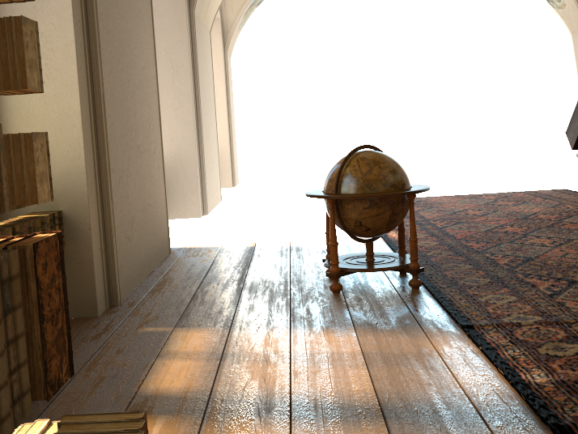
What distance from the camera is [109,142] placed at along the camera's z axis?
282 inches

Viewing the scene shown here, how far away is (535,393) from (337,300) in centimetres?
281

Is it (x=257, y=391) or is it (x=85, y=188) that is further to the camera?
(x=85, y=188)

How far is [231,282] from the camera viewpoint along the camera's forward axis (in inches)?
315

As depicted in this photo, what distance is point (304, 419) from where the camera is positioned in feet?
13.5

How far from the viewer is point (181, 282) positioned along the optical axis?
26.6 ft

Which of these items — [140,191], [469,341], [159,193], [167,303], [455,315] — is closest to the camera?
[469,341]

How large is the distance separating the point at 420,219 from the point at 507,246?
3.14 meters

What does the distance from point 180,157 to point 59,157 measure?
788cm

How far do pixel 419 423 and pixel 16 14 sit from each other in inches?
197

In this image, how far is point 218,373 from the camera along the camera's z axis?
4.95 m

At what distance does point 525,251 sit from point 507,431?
5.24 m

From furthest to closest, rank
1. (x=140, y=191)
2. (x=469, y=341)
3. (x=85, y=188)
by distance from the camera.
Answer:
1. (x=140, y=191)
2. (x=85, y=188)
3. (x=469, y=341)

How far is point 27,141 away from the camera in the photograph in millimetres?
2562

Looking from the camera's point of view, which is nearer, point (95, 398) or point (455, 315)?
point (95, 398)

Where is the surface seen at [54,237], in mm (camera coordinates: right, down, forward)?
(-904, 80, 2736)

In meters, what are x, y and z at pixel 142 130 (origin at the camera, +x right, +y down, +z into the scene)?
(-1.82, -1.07, 8.82)

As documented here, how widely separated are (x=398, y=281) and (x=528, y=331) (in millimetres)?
2197

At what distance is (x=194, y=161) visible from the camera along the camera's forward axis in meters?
14.4

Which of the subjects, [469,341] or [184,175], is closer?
[469,341]

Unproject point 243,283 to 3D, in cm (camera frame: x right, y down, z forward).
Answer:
(-50, 73, 788)

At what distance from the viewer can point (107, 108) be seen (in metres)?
7.13

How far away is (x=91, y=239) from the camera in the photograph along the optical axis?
666cm
